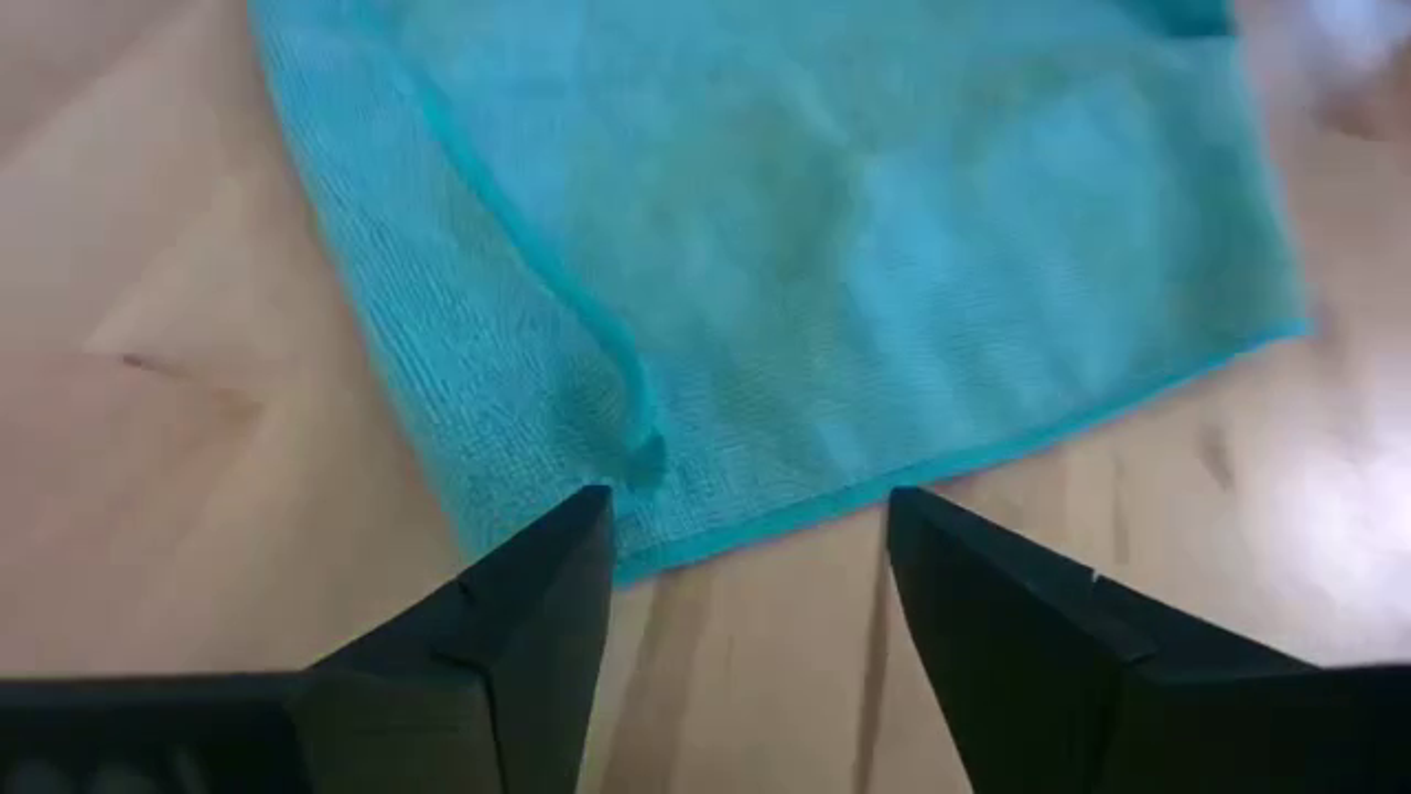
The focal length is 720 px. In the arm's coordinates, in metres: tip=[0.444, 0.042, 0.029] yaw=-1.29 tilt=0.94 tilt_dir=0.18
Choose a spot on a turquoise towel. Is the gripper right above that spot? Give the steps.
Turquoise towel: pixel (781, 250)
Where the gripper would land: (725, 599)
Gap right in the image ~ 0.015 m
Gap up in the image ~ 0.091 m
Image right, in the arm's axes = (cos(yaw), sin(yaw)) = (cos(-1.29), sin(-1.29)) = (0.277, -0.961)
Image up, in the arm's axes = (-sin(yaw), cos(yaw)) = (0.961, 0.277)
Move = gap right * image right + gap up * image up = 0.015 * (0.277, -0.961) + 0.091 * (0.961, 0.277) = (0.092, 0.011) m
New position = tip + move = (0.444, 0.042) + (0.092, 0.011) = (0.536, 0.053) m
Length of the move = sqrt(0.092**2 + 0.011**2) = 0.093 m
Lined up (within 0.02 m)? 0.093 >= 0.02, so no
